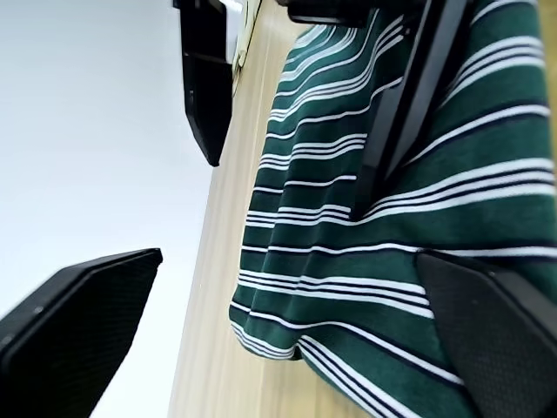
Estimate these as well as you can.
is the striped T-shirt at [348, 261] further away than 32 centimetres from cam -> No.
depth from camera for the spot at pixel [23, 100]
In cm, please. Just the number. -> 57.2
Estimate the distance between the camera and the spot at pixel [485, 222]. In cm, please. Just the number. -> 8.3
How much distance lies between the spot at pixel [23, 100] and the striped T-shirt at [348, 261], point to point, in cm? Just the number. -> 80.5
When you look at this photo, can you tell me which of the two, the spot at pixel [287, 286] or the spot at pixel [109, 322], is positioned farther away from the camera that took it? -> spot at pixel [287, 286]
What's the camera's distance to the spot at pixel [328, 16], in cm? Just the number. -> 14.3
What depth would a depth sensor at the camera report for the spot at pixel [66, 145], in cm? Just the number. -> 59.9
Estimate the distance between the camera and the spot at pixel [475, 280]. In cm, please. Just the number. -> 6.1
